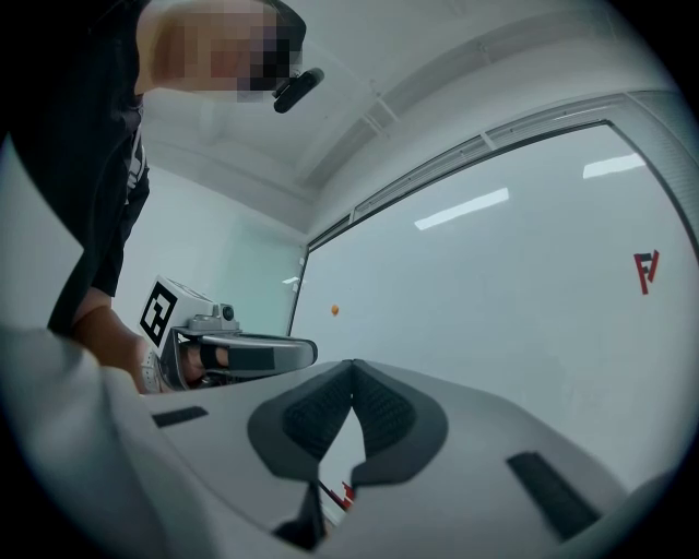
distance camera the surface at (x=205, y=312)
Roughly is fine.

16 centimetres

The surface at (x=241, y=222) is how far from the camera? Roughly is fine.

162 centimetres

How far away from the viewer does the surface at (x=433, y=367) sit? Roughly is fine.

25 centimetres

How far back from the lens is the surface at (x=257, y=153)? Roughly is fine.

196 centimetres

